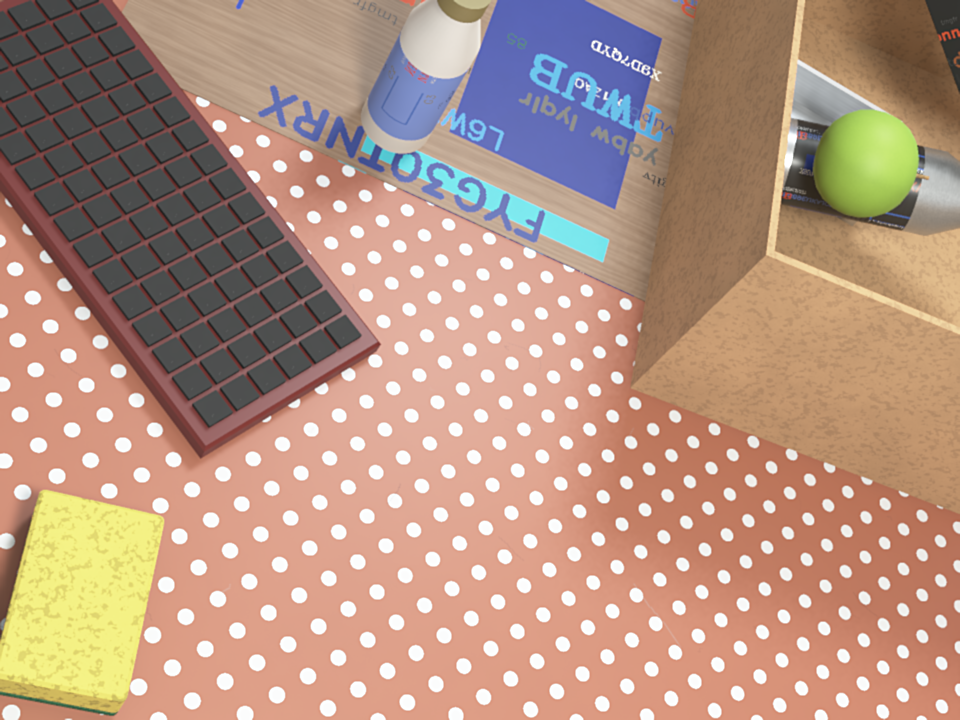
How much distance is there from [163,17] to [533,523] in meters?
0.394

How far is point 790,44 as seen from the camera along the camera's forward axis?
91.3cm

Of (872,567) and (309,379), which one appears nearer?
(309,379)

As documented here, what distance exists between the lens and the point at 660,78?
43.26 inches

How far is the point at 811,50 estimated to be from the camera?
3.822 feet

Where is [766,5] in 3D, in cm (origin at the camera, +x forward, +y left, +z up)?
(98.4, -18.4, 22.8)

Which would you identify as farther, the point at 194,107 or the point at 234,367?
the point at 194,107

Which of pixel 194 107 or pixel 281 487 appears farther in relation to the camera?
pixel 194 107

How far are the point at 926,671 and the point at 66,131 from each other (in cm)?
61.5

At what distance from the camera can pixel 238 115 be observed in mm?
955

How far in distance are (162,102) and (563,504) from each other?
1.116 ft

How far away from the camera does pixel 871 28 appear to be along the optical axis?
1.176 m

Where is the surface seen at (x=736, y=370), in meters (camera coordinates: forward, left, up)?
(0.927, -0.155, -0.006)

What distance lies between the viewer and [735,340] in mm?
901

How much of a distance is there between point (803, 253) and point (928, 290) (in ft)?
0.335

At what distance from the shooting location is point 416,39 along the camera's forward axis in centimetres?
90.2

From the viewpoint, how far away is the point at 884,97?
1.171 metres
